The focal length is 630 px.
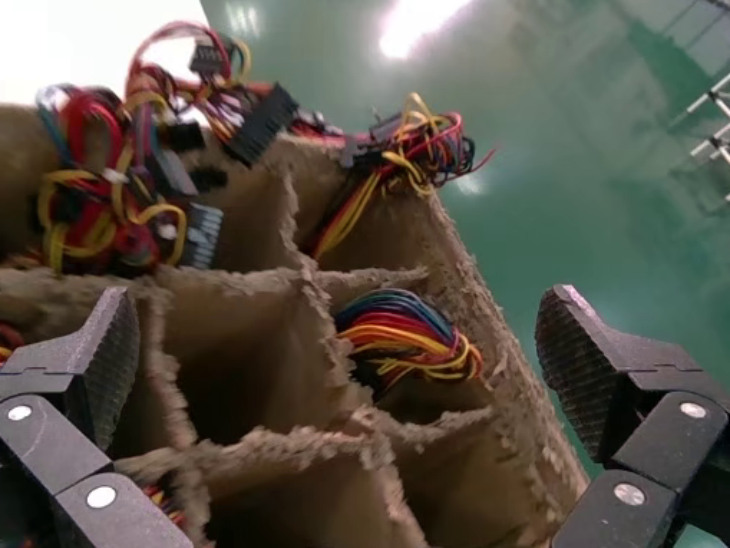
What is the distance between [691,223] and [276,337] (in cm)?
300.8

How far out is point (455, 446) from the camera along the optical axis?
0.360 meters

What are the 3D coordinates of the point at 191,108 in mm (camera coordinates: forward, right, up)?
(316, -90, 86)

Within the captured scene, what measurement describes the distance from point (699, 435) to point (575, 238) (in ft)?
7.824

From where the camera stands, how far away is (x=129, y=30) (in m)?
0.750

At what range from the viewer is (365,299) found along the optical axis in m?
0.365

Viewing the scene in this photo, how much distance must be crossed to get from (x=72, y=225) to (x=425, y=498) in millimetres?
258

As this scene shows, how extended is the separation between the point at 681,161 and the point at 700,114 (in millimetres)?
740

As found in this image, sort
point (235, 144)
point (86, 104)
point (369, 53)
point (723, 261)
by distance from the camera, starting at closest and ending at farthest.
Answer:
point (86, 104)
point (235, 144)
point (369, 53)
point (723, 261)

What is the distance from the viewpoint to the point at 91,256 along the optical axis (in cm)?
29.5

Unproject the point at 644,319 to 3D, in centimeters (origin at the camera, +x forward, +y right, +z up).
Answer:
(230.8, 96.8, -15.8)

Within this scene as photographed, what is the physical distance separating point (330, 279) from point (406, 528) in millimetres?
136

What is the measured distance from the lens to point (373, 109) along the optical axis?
2.105 meters

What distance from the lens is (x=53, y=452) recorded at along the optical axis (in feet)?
0.278

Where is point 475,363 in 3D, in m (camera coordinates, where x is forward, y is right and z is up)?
(0.354, 0.059, -0.049)

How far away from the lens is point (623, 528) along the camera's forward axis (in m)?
0.079

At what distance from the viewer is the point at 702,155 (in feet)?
11.431

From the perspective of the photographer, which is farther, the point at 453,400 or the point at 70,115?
the point at 453,400

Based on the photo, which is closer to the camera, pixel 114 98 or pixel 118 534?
pixel 118 534

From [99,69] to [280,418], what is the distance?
0.533m

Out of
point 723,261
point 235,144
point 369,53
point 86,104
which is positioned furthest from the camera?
point 723,261

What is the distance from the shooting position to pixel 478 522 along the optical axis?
360 millimetres

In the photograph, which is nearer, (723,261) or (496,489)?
(496,489)
